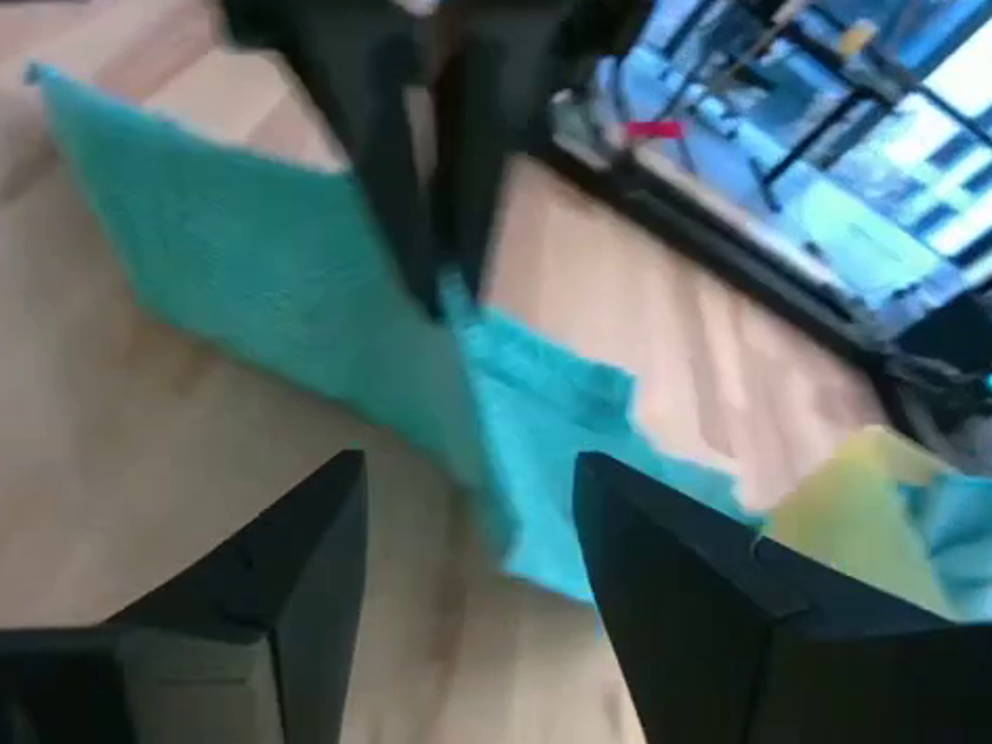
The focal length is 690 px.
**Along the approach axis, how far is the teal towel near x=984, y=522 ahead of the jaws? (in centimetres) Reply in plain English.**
Looking down the gripper's axis, the fingertips are behind the teal towel near x=984, y=522 by 18.0cm.

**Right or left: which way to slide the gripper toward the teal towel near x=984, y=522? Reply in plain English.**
For alignment with the teal towel near x=984, y=522, the direction of travel is right.

